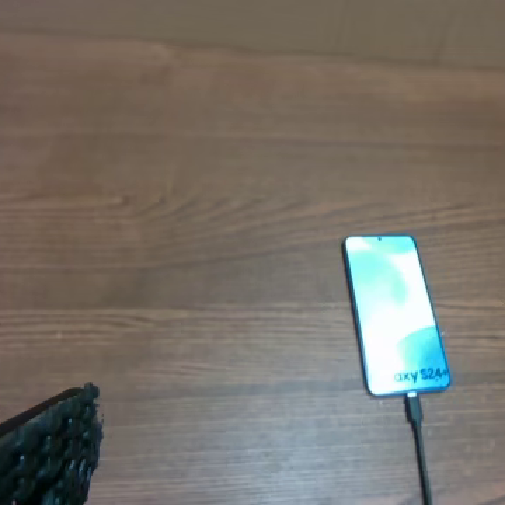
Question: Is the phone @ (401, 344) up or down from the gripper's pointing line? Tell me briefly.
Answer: It's down in the gripper's frame.

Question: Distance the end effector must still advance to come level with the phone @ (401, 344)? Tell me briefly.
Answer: Close to 261 millimeters.

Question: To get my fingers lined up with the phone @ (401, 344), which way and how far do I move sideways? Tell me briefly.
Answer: Roughly 76 millimeters to the right.

